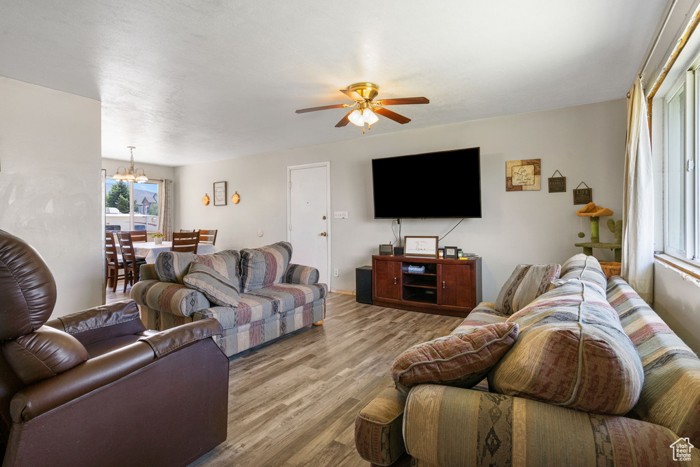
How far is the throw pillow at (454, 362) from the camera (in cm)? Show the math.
Opposite edges: (390, 374), (517, 337)
True size: about 39.3 cm
Size in the image = sqrt((517 - 390)^2 + (374 - 337)^2) = 132 px
Focal length: about 360 px
Distance = focal length * true size / size in the image = 360 * 39.3 / 132 = 107.2 cm
